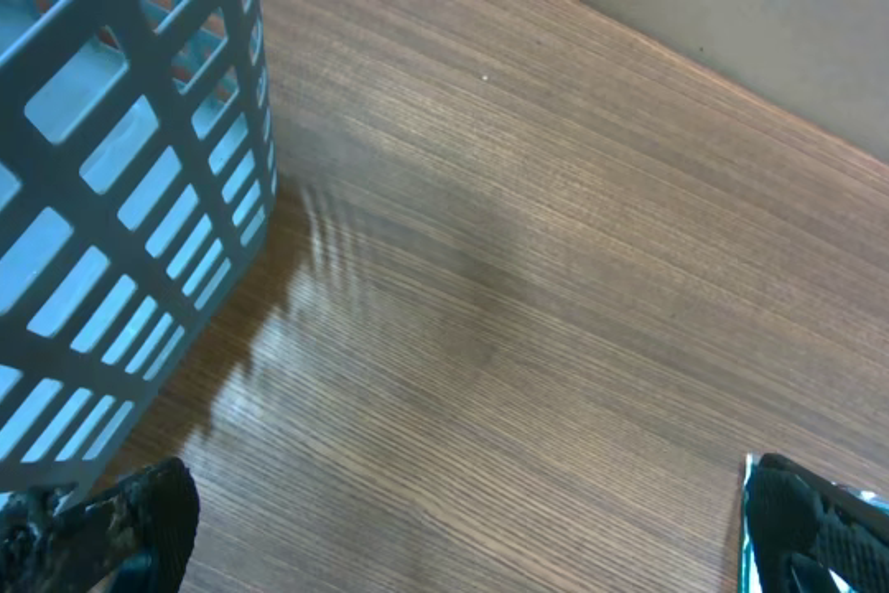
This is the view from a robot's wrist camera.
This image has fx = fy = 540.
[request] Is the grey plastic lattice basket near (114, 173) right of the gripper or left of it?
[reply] Left, as far as I can tell.
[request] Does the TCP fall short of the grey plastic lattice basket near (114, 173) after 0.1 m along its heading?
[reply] Nope
